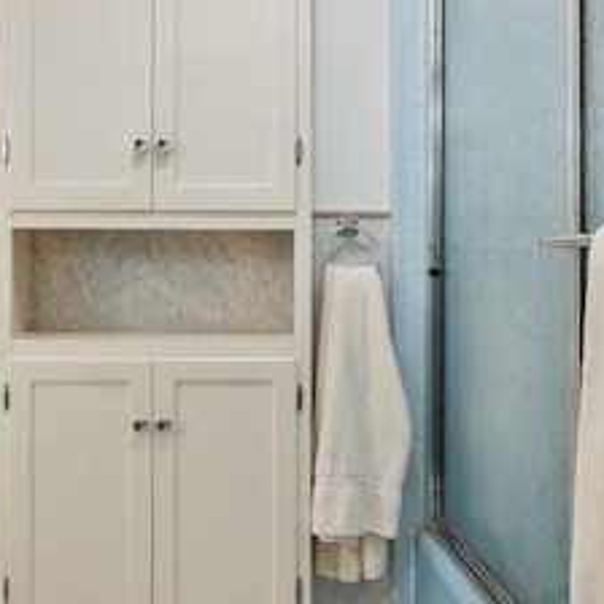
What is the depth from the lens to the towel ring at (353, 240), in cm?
202.1
